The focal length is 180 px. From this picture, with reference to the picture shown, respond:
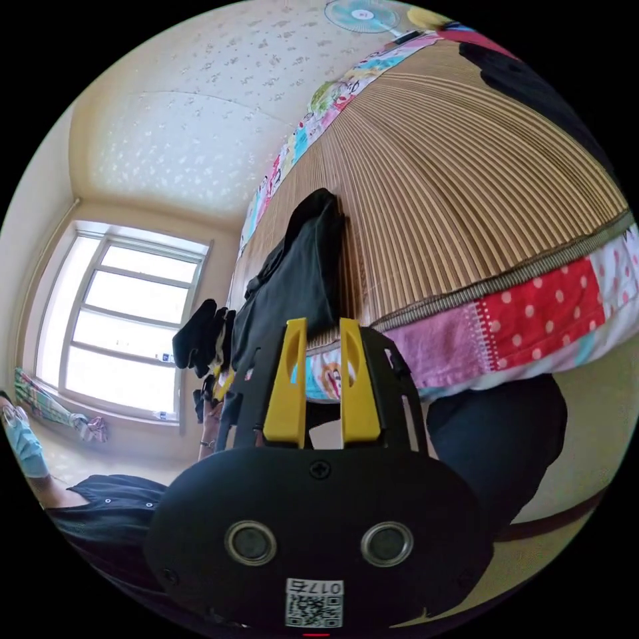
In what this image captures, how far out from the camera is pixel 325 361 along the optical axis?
23.4 cm

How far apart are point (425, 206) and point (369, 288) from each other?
0.358 feet

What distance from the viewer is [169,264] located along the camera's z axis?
59.55 inches

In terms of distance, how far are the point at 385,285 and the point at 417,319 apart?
0.05 meters

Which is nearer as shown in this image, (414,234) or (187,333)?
(414,234)

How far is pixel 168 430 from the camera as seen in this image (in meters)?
1.06

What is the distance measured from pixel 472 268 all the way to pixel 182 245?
2212mm

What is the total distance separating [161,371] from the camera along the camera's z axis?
1.23 meters

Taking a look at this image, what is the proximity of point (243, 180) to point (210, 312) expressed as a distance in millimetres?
1248

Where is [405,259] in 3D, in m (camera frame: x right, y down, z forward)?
(0.083, -0.063, 0.161)

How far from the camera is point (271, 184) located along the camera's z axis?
3.006 ft

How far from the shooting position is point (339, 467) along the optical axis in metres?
0.04

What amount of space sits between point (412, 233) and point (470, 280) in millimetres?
80

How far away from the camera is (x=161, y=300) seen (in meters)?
1.39

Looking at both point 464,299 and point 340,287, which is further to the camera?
point 340,287

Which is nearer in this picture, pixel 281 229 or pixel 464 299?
pixel 464 299

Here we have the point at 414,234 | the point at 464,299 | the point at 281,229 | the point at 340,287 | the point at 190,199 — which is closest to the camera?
the point at 464,299

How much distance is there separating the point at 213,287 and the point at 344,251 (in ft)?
5.39

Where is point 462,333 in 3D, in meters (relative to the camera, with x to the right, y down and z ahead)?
(0.107, 0.006, 0.115)

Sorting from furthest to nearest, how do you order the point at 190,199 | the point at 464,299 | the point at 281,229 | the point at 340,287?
the point at 190,199, the point at 281,229, the point at 340,287, the point at 464,299

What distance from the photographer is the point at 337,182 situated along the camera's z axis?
305 mm

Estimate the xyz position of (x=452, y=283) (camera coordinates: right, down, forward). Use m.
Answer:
(0.104, -0.033, 0.120)

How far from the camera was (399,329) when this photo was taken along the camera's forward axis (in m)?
0.16
